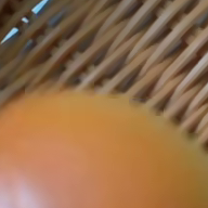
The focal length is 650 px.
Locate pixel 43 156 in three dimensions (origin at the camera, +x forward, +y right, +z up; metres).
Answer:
(0.121, -0.011, -0.010)

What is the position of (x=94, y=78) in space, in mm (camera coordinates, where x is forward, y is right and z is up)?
(169, -2, 7)

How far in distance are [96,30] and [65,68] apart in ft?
0.042

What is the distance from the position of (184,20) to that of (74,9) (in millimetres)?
29

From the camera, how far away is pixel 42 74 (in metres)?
0.169

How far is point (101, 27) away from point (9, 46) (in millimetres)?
24

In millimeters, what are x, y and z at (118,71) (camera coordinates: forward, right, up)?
(169, 4, 8)

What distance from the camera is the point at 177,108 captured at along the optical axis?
0.546 ft

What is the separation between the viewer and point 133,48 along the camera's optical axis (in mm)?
169

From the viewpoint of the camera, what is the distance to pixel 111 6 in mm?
172

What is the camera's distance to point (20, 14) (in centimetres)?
17.1

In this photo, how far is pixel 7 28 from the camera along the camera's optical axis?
17.1 cm

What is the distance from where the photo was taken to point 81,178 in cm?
11.8

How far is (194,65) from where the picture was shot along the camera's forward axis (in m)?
0.168

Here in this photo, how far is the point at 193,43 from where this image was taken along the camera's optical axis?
16.8 cm

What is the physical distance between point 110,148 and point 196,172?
20 millimetres
